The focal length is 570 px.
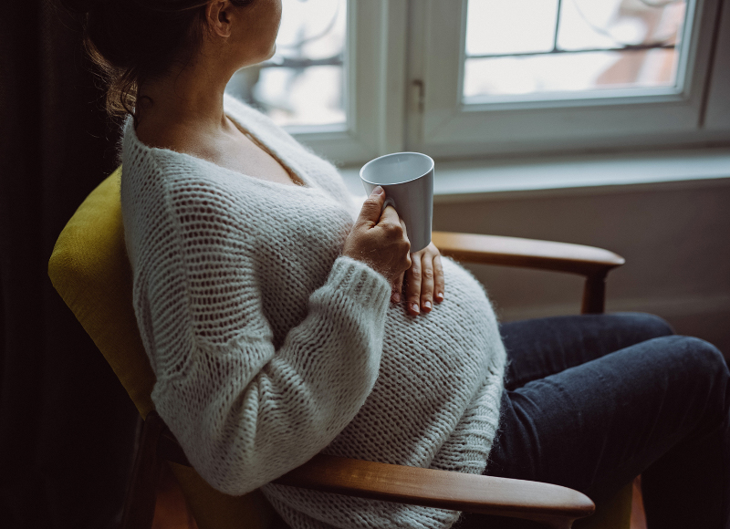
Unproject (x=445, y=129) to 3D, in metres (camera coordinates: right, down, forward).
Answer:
(0.22, -0.36, 1.52)

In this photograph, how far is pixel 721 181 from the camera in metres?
1.48

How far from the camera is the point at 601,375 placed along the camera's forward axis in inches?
37.0

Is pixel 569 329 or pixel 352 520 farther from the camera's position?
pixel 569 329

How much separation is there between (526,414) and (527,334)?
0.28 meters

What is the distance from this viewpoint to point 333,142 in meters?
1.53

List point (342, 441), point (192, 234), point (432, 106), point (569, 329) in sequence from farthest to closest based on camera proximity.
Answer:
point (432, 106) → point (569, 329) → point (342, 441) → point (192, 234)

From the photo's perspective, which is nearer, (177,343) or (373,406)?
(177,343)

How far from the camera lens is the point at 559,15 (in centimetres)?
147

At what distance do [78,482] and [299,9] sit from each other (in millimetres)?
1171

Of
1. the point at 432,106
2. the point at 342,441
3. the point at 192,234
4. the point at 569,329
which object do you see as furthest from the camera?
the point at 432,106

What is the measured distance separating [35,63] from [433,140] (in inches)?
36.7

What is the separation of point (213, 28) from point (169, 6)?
0.07 m

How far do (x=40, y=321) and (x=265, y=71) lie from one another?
0.82 meters

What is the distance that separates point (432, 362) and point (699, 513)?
0.51 m

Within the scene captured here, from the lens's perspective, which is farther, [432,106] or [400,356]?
[432,106]

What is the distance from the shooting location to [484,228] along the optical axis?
4.93 feet

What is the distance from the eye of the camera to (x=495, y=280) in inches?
61.9

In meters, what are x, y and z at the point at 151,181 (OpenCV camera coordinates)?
(-0.27, -0.10, 0.71)

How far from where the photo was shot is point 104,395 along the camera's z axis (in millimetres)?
1095

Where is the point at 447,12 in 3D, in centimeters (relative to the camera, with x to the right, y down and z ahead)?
(20, -61, 138)

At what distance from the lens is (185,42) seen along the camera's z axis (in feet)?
2.51

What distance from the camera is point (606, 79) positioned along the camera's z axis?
158 centimetres
